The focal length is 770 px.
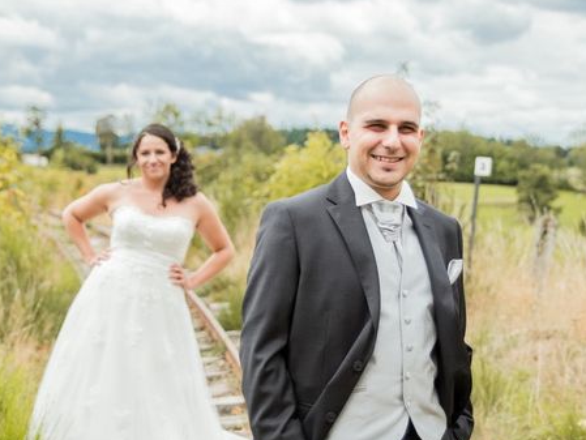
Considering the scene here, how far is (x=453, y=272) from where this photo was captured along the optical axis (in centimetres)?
237

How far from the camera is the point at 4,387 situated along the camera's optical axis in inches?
192

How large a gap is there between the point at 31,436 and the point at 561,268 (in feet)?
21.1

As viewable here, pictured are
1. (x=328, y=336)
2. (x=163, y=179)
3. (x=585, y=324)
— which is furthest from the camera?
(x=585, y=324)

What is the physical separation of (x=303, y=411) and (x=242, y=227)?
36.9 ft

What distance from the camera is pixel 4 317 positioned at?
7800mm

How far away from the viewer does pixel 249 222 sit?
13298 millimetres

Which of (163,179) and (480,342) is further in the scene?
(480,342)

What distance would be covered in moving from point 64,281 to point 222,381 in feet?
15.0

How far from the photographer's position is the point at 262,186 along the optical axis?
597 inches

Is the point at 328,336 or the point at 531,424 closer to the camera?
the point at 328,336

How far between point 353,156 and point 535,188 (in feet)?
59.6

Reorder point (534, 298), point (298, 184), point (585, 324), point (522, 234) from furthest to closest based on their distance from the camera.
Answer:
point (298, 184) > point (522, 234) > point (534, 298) > point (585, 324)

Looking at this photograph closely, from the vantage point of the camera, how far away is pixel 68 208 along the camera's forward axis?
5.56 m

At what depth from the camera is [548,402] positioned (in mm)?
5891

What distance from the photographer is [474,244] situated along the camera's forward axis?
9.73 m

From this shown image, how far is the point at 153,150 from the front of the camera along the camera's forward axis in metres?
5.12

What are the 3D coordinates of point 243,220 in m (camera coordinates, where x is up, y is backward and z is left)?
(0.00, -13.36, 0.86)

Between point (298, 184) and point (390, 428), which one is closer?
point (390, 428)

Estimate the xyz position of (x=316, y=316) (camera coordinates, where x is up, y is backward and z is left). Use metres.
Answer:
(-0.27, -2.17, -0.07)

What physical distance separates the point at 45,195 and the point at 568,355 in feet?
64.1

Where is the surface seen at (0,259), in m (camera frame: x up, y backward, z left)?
(-0.43, -8.40, 3.25)

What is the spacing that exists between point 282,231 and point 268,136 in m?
23.3
